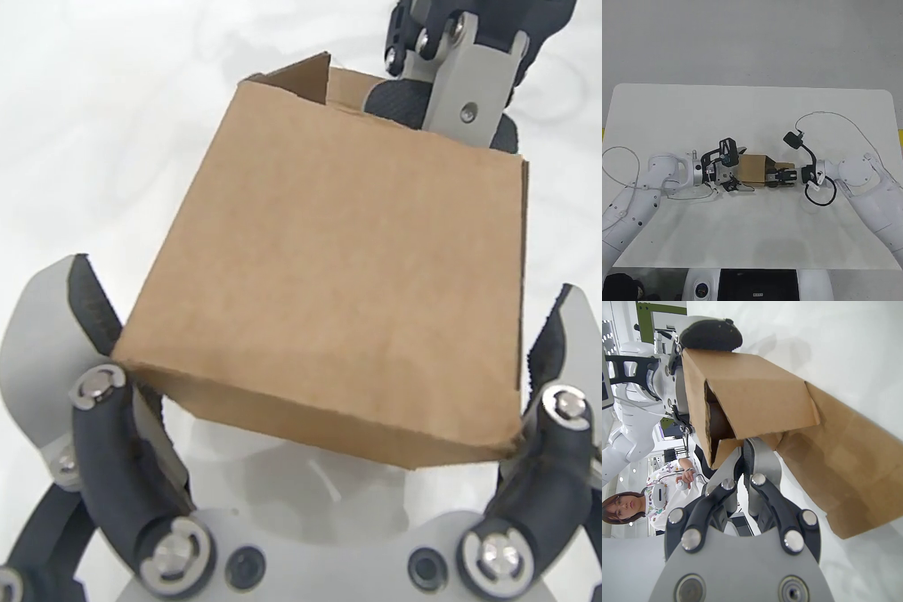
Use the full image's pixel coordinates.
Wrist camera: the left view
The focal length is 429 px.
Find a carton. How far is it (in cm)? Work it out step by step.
Position in the image: (340, 291)
Edge pixels: (182, 203), (520, 365)
Size in pixels = √((520 - 182)² + (365 - 203)²) = 375 px
True size ≈ 8.2 cm
Distance = focal length × true size / size in pixels = 429 × 8.2 / 375 = 9.4 cm
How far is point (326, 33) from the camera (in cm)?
25.0
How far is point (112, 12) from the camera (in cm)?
23.7
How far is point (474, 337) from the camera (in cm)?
9.1
